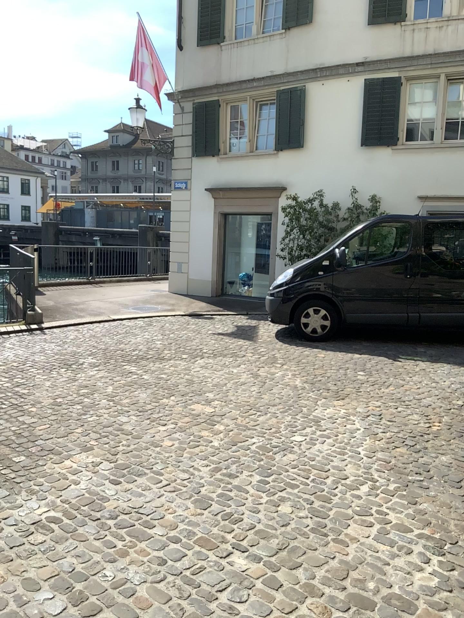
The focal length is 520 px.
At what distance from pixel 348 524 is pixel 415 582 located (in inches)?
20.0

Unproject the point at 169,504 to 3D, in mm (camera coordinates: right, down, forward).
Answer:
(-356, 1101, 2889)

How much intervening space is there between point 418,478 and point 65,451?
234 centimetres

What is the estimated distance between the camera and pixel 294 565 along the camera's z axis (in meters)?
2.37

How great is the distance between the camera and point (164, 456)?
11.6ft

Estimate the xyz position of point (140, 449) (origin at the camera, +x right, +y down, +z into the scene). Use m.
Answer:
(-0.65, 0.99, 3.63)

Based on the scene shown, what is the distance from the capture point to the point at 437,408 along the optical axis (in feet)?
15.4

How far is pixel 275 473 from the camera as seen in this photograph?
3.30 m

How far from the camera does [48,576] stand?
226 centimetres

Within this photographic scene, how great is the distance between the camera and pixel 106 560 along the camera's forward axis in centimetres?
238

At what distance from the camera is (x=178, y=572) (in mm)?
2301

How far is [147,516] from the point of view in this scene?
2.75 metres

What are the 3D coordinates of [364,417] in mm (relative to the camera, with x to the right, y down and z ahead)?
(1111, 931, 4367)

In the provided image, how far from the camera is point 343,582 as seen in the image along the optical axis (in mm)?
2256

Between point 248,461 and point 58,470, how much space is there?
123 centimetres
